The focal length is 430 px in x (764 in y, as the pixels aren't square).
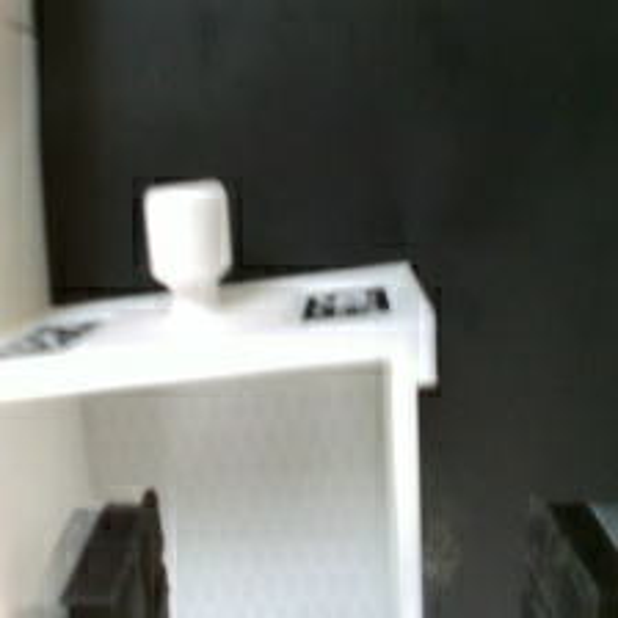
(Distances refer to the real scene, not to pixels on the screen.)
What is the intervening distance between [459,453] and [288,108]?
0.083 metres

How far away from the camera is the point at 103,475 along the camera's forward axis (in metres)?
0.149

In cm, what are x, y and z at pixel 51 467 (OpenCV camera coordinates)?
(-8.2, 2.9, 13.7)

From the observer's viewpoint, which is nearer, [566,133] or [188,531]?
[566,133]

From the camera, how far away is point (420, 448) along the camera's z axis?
14.3 centimetres

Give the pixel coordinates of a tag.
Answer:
(346, 302)

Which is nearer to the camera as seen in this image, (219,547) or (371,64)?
(371,64)

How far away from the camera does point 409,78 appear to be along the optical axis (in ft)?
0.418

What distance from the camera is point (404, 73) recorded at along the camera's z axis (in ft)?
0.418

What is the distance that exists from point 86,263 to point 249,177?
0.057 meters

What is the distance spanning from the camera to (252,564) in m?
0.151

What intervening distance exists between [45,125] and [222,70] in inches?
2.29

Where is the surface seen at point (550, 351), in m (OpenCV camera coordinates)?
(0.073, 0.008, 0.135)

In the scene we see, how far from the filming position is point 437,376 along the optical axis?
0.455ft

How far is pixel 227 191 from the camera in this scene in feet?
0.449

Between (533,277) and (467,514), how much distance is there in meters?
0.048

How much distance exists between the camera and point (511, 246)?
132 mm
